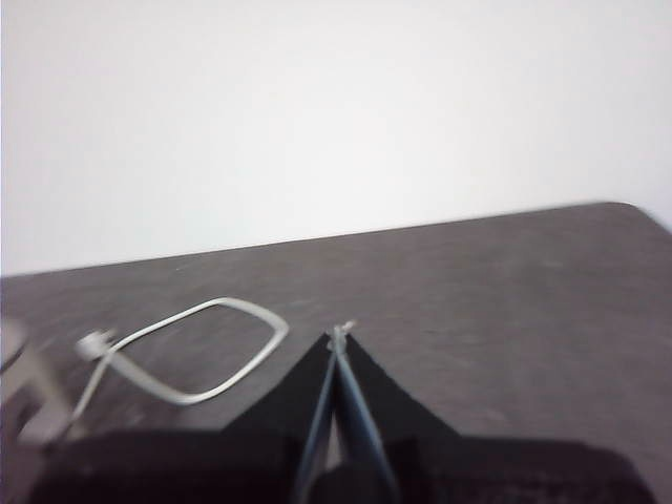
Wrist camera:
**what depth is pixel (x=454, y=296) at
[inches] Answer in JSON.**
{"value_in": 24.1}

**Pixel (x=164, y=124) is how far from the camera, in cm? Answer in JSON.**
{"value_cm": 73.4}

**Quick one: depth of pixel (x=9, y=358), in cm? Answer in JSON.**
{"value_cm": 33.0}

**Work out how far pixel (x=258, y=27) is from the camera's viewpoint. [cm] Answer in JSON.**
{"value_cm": 66.6}

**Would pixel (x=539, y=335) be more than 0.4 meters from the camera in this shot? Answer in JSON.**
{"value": true}

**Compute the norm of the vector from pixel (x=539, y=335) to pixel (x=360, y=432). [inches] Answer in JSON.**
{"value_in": 19.3}

